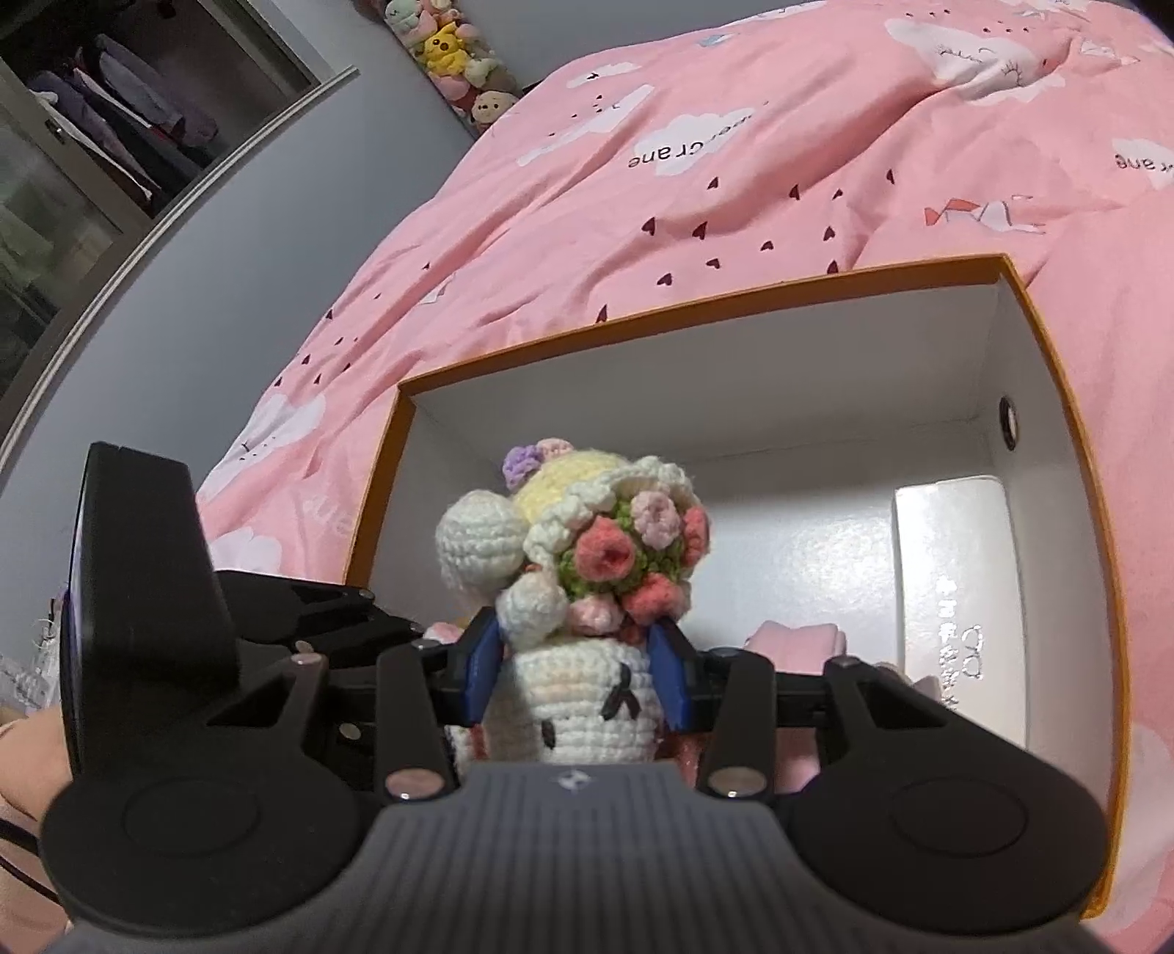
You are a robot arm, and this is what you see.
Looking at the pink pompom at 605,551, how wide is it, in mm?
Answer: 14 mm
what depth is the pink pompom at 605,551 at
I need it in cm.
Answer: Close to 13.0 cm.
